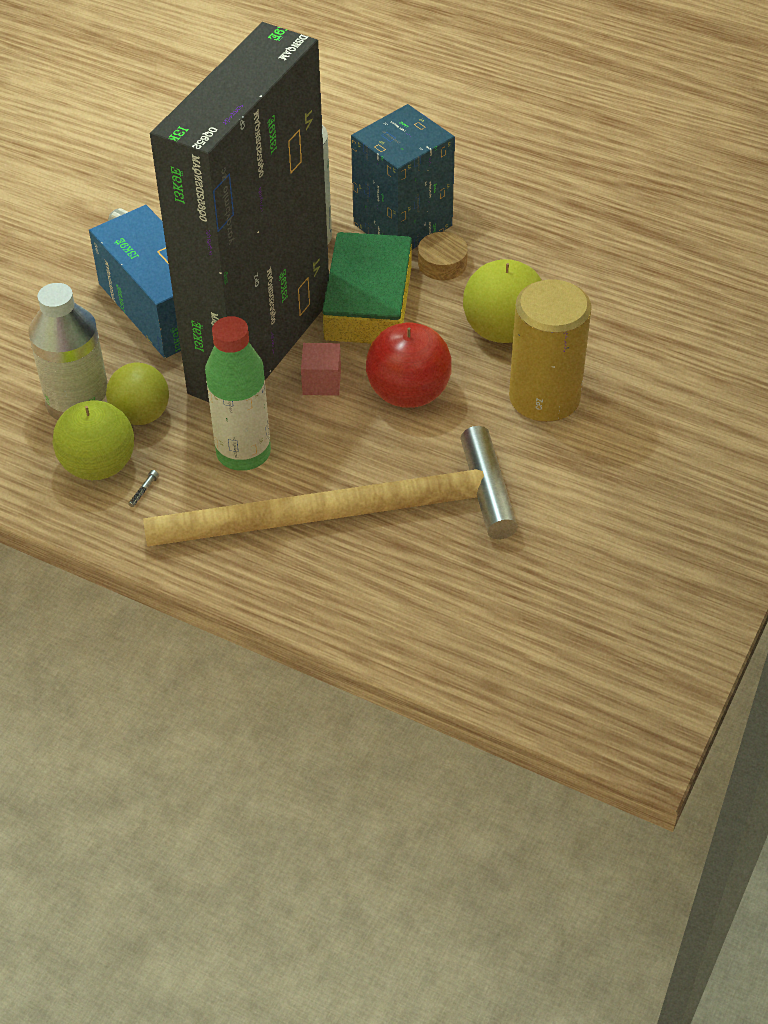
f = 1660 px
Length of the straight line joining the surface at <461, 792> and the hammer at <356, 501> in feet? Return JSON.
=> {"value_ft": 2.2}
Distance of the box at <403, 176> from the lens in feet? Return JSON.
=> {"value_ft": 5.2}
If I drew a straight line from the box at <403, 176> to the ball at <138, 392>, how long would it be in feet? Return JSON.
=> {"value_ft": 1.1}
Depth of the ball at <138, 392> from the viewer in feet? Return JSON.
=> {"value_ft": 4.9}
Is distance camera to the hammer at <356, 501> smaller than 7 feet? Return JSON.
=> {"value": true}
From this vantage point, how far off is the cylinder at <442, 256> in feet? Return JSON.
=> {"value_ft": 5.4}
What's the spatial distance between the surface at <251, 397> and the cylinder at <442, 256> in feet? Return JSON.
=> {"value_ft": 1.0}
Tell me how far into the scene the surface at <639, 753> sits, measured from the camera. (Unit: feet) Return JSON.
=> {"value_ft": 4.3}
